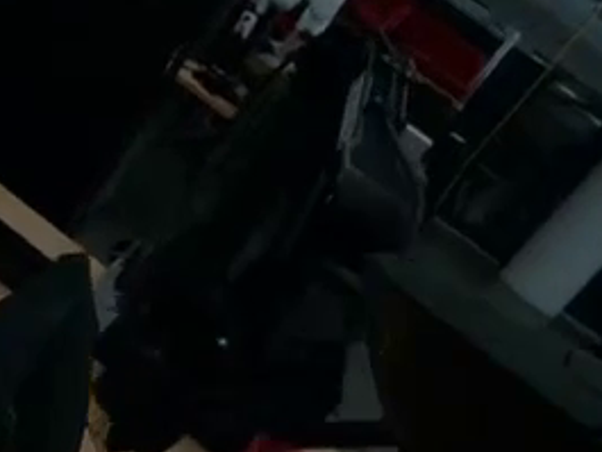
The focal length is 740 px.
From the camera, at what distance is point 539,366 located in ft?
0.254

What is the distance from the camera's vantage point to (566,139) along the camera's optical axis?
5.802m

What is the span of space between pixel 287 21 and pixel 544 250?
3.878m

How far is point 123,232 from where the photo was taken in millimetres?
3160

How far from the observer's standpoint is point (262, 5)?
2763 mm

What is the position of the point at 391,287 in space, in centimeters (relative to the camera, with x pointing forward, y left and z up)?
(10.0, -1.1, -0.8)

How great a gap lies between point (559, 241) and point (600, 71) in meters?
1.291

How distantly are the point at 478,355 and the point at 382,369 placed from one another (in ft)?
0.079

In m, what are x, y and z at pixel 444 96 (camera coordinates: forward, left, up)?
(3.979, -0.725, 0.681)

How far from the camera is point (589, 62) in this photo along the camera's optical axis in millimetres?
5655

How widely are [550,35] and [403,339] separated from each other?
234.96 inches

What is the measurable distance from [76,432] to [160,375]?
37.3cm

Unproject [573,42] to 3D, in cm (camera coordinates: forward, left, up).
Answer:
(563.0, -193.1, 134.1)

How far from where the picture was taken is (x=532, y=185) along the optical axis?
19.355 feet

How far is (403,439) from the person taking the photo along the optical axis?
0.098 metres

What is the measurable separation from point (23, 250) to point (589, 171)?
18.350ft

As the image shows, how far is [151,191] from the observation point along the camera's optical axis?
11.462ft

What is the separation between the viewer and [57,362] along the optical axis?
78 mm
